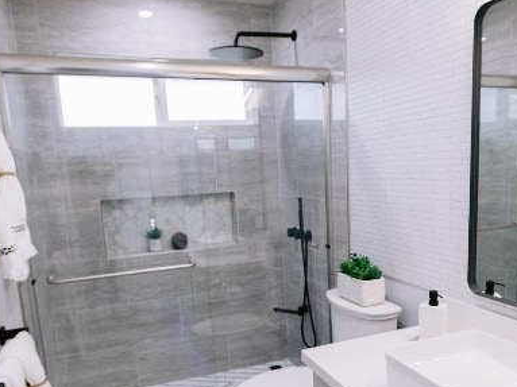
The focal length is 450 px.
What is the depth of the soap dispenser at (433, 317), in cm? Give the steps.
Opposite edges: (432, 289), (432, 336)
Physical span ~ 17.8 cm
Span in pixels = 336 - 289 = 47 px
Depth = focal length * physical span / span in pixels = 450 * 17.8 / 47 = 170.4 cm
